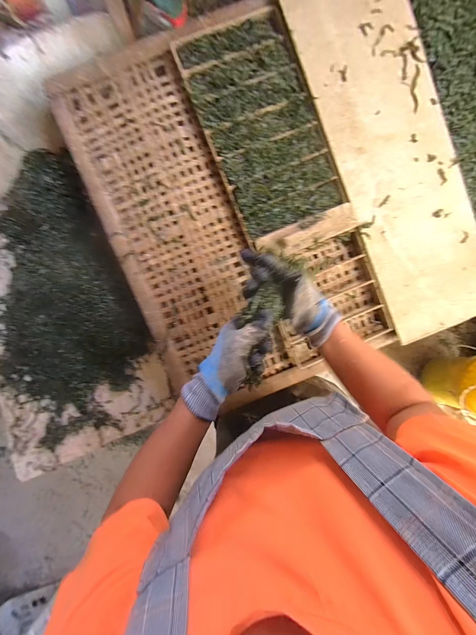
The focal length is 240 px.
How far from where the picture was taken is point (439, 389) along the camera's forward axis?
116.5 centimetres

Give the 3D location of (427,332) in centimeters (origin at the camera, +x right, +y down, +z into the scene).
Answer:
(42.8, 3.4, 55.0)

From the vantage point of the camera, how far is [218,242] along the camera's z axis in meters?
0.53

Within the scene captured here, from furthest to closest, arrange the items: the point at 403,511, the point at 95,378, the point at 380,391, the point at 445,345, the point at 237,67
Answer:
the point at 445,345 > the point at 95,378 > the point at 237,67 > the point at 380,391 > the point at 403,511

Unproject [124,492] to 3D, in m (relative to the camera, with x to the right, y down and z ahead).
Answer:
(-0.140, 0.216, 0.301)

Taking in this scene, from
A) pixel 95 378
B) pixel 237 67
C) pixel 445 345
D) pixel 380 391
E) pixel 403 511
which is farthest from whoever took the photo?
pixel 445 345

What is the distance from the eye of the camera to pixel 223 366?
0.32 metres

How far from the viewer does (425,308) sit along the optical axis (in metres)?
0.55

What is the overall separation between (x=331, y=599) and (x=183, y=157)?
65.1 centimetres

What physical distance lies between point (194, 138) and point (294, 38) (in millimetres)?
267

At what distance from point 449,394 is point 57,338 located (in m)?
1.53

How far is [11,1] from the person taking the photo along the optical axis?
1.560 ft

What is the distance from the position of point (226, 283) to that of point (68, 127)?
0.47 meters

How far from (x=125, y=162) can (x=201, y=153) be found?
0.16m

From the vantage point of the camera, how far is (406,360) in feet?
3.91

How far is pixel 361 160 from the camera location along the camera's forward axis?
0.51 metres

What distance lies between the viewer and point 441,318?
0.54m

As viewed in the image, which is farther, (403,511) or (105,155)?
(105,155)

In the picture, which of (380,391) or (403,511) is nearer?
(403,511)

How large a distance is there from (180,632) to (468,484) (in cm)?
21.2

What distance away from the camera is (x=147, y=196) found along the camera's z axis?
525 mm

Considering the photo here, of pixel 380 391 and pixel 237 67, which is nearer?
pixel 380 391

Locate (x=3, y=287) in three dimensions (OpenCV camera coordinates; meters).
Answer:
(-0.662, -0.085, 0.686)
